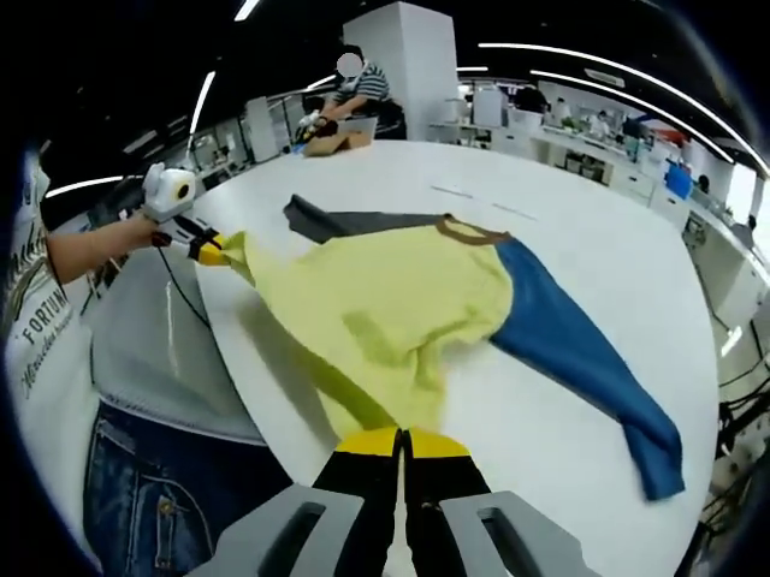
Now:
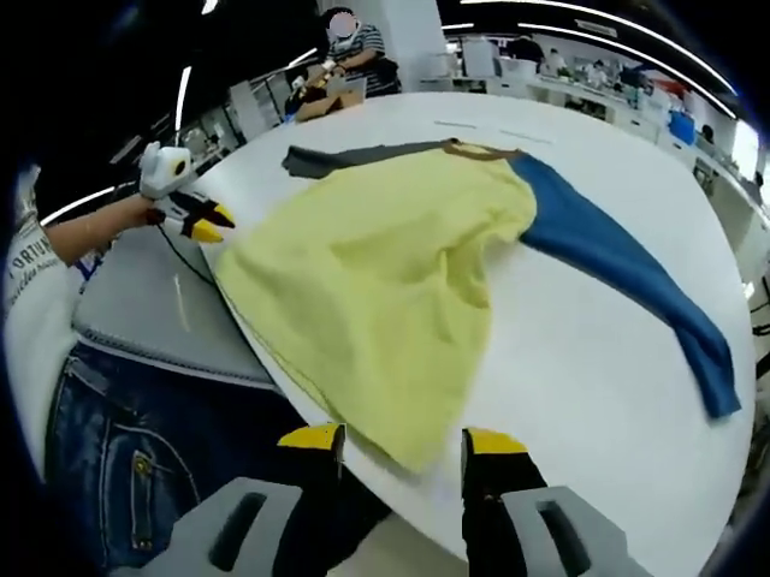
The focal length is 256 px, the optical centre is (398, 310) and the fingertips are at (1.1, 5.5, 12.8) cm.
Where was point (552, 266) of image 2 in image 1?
[516, 367]
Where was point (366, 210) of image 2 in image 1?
[355, 293]
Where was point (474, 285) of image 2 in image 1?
[437, 382]
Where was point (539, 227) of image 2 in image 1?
[510, 328]
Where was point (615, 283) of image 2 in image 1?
[573, 385]
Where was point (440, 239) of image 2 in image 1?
[416, 333]
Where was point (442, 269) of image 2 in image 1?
[411, 367]
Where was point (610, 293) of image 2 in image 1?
[566, 396]
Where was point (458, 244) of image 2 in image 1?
[429, 340]
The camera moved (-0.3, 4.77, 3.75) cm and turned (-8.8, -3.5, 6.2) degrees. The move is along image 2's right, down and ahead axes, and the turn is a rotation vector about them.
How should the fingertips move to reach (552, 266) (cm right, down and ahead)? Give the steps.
Same point in image 1: (516, 367)
Lens distortion: too large to triangulate
Depth by eye ≈ 19.2 cm
Right of the camera ≈ 13.5 cm
Down from the camera ≈ -3.8 cm
Offset = (right, down, depth) - fingertips = (13.5, -3.8, 19.2) - (1.1, 5.5, 12.8) = (12.4, -9.3, 6.4) cm
Is that point where the fingertips would close? no
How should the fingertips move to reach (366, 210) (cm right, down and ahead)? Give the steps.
Same point in image 1: (355, 293)
Lens distortion: too large to triangulate
Depth by eye ≈ 28.5 cm
Right of the camera ≈ -3.8 cm
Down from the camera ≈ -11.8 cm
Offset = (right, down, depth) - fingertips = (-3.8, -11.8, 28.5) - (1.1, 5.5, 12.8) = (-4.9, -17.3, 15.7) cm
Is that point where the fingertips would close? no
